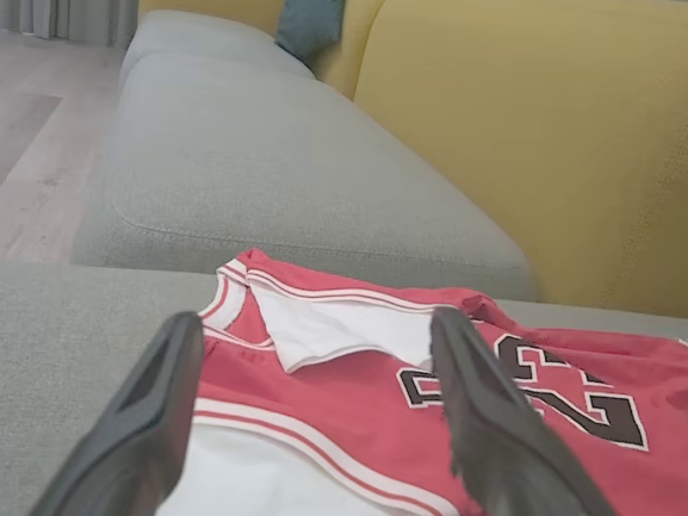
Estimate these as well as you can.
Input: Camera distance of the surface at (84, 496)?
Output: 6.6 centimetres.
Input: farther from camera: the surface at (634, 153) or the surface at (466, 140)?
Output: The surface at (466, 140).
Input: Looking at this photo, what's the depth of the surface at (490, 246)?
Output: 75.7 centimetres.
